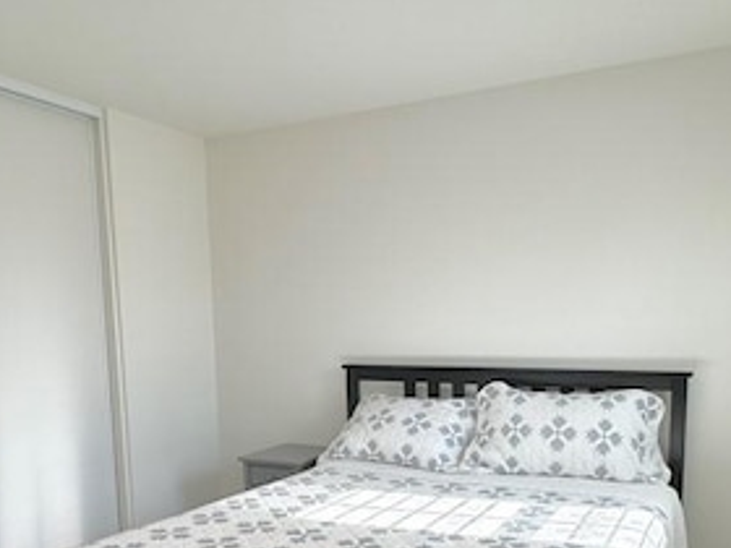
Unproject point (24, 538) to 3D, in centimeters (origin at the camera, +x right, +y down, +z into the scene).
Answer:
(-155, 121, 295)

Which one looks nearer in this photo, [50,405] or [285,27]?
[285,27]

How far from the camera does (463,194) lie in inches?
127

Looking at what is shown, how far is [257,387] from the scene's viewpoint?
3858 mm

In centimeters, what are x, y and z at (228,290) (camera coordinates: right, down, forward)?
(-78, 14, 398)

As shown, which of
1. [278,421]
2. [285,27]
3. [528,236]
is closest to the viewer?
[285,27]

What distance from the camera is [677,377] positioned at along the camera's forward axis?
264cm

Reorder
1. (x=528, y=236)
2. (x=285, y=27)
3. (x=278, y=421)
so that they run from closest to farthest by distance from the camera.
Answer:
(x=285, y=27), (x=528, y=236), (x=278, y=421)

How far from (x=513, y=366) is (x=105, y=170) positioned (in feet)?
7.16

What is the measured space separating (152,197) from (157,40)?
1174 millimetres

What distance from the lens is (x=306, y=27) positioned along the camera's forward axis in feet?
8.52

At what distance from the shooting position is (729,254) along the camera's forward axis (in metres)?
2.65

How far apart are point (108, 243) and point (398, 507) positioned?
211cm

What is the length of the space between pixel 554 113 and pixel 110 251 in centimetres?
219

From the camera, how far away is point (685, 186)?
2758 millimetres

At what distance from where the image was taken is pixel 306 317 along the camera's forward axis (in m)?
3.68

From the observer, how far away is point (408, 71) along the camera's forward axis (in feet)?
9.88

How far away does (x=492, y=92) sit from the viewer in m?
3.20

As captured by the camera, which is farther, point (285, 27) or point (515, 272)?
point (515, 272)

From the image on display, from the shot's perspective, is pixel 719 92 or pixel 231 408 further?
pixel 231 408

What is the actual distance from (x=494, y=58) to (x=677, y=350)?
1374mm

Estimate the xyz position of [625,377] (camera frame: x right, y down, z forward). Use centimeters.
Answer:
(108, 44, 273)

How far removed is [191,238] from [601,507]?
2712 mm
